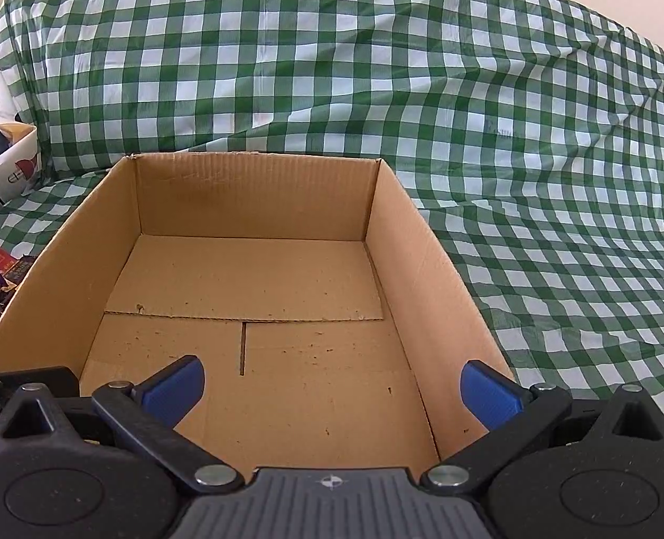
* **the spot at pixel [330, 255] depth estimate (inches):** 17.2
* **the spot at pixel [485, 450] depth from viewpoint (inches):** 2.5
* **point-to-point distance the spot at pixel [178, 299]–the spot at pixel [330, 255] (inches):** 6.7
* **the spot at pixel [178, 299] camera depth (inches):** 13.9
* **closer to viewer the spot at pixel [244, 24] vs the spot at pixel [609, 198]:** spot at pixel [244, 24]
